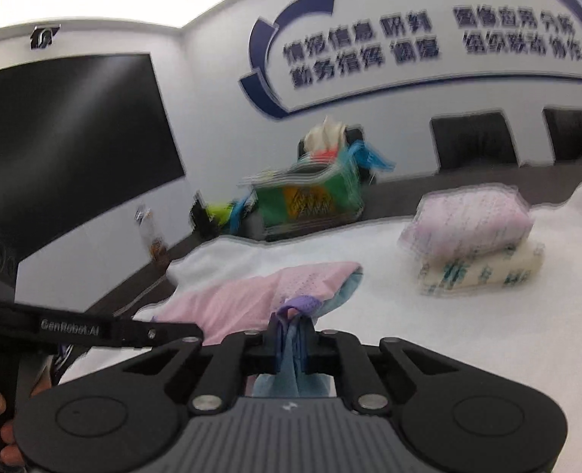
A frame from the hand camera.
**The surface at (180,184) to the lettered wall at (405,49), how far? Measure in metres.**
around 2.46 m

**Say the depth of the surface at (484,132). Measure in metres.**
around 1.23 m

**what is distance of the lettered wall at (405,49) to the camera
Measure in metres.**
around 1.94 m

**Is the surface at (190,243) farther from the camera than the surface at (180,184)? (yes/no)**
no

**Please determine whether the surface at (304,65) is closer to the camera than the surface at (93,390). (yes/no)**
no

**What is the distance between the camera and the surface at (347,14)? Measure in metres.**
around 1.97 m

